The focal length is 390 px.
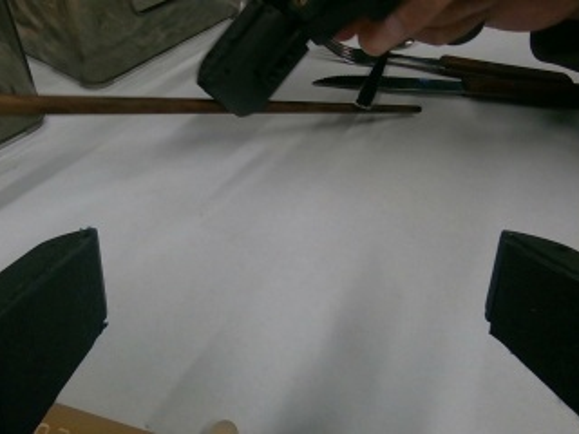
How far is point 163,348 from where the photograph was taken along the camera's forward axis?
133mm

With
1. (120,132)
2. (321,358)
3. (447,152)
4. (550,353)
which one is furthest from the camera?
(447,152)

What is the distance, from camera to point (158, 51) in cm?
24.1

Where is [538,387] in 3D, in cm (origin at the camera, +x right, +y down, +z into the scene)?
(9.1, 6.3, 15.1)

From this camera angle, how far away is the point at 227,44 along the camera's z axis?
0.515 feet

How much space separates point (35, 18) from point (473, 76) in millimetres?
276

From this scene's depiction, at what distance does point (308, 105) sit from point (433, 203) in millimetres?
84

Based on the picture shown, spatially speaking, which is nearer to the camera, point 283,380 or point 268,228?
point 283,380

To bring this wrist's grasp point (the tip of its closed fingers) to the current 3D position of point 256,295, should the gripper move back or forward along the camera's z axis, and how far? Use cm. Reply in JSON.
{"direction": "forward", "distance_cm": 3.9}

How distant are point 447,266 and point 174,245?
12.0 centimetres

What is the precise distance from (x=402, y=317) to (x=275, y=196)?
0.08 metres

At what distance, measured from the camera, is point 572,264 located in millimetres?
73

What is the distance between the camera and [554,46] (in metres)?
0.23

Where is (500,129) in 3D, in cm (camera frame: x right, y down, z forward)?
(13.4, -5.6, 26.1)

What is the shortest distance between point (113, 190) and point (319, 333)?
109 millimetres

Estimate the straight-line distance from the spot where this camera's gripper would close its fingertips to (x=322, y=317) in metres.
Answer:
0.05

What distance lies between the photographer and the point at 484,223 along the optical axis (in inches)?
7.96

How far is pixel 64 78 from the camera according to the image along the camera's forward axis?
21.5 centimetres

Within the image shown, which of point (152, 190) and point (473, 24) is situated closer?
point (152, 190)

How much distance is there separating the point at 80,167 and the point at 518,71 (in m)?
0.30

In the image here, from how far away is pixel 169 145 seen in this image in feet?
0.65

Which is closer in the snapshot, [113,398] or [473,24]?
[113,398]

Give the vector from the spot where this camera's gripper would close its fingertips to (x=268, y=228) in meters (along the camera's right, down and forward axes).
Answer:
(-0.011, -0.002, 0.061)

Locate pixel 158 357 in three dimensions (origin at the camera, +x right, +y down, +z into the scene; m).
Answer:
(-0.045, 0.048, 0.130)

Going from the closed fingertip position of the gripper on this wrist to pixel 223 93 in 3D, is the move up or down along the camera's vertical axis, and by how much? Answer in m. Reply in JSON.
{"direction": "up", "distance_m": 0.057}

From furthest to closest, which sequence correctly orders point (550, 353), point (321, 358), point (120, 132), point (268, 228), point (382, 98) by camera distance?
point (382, 98) → point (120, 132) → point (268, 228) → point (321, 358) → point (550, 353)

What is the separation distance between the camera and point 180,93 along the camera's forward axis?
0.23 meters
